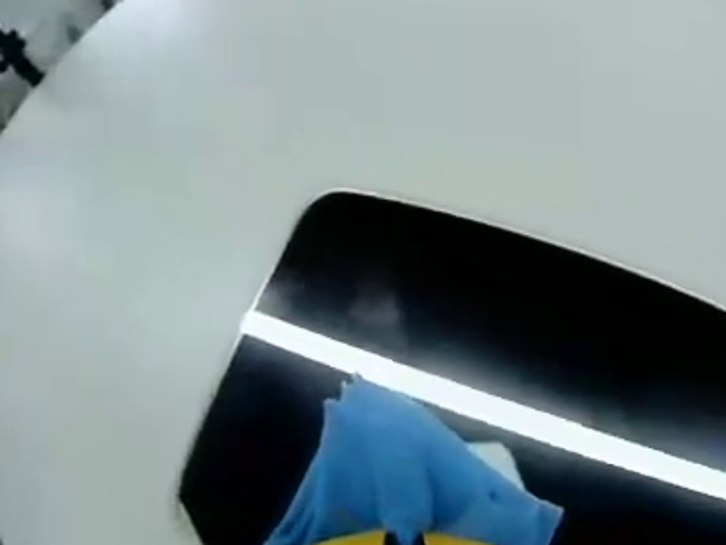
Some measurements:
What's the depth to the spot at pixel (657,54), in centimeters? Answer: 19.9 centimeters.
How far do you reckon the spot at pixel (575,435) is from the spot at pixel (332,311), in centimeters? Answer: 9.8 centimeters.
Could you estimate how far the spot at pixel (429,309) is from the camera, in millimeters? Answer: 148 millimeters.
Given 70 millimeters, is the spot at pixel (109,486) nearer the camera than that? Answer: No.
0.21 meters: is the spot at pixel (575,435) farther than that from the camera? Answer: No.
